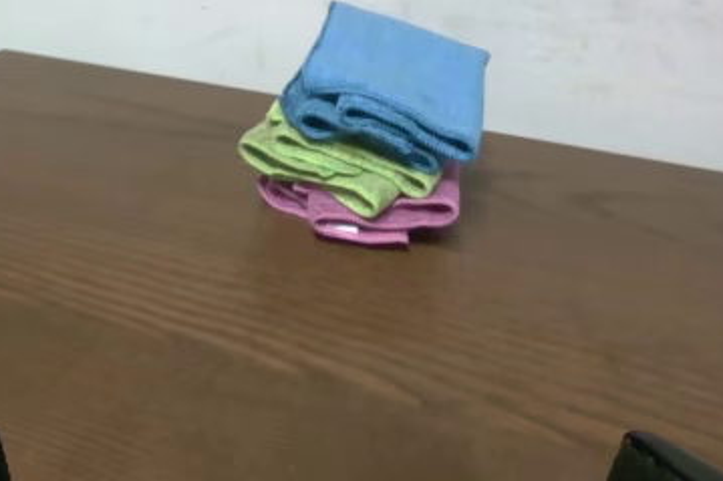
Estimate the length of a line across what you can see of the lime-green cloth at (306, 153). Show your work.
Physical size ~ 10.7 cm
Endpoints: (251, 129), (399, 194)
Apparent size = sqrt((399 - 251)**2 + (194 - 129)**2) = 162 px
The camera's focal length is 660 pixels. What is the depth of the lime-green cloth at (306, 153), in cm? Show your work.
Depth = focal length * physical size / apparent size = 660 * 10.7 / 162 = 43.6 cm
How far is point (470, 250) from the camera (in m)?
0.44
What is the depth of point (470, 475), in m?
0.29
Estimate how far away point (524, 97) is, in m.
0.62
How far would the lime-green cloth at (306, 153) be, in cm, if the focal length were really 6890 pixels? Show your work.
Depth = focal length * physical size / apparent size = 6890 * 10.7 / 162 = 455.1 cm
